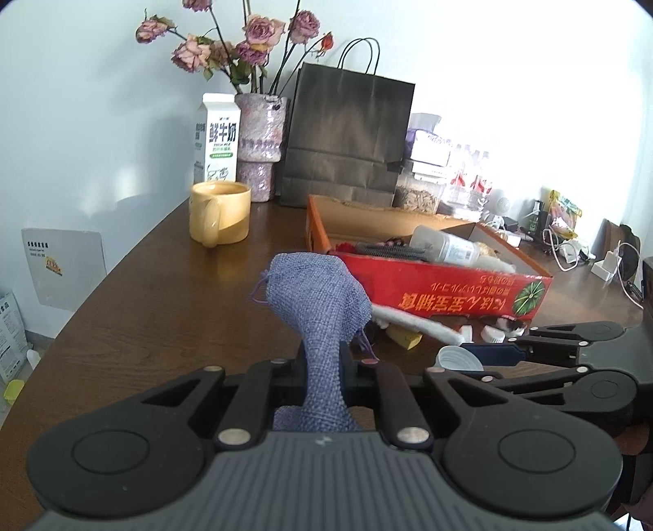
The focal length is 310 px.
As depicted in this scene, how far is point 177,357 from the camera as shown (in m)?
0.23

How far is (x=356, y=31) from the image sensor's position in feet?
1.88

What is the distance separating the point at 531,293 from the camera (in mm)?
345

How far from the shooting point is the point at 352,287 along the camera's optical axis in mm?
142

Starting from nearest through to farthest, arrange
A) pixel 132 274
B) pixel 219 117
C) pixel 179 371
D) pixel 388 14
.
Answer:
pixel 179 371 → pixel 132 274 → pixel 219 117 → pixel 388 14

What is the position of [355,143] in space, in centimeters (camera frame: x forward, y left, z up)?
(62.1, -6.7, 28.2)

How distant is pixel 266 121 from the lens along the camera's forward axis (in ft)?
1.86

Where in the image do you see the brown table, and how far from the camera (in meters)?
(163,306), 0.286 meters

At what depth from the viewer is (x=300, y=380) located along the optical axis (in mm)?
95

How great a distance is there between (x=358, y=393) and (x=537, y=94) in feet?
3.46

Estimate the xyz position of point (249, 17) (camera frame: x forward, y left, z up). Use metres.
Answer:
(0.386, 0.132, 0.450)

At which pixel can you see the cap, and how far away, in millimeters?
(451, 356), 218 millimeters

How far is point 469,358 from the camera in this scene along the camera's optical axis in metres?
0.21

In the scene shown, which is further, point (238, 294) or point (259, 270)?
point (259, 270)

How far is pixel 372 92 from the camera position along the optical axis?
57.3cm

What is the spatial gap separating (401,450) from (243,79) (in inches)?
26.08

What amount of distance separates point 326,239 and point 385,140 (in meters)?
0.42

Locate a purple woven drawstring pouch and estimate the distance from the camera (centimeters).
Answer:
[314,286], 13.2 centimeters

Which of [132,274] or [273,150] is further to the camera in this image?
[273,150]
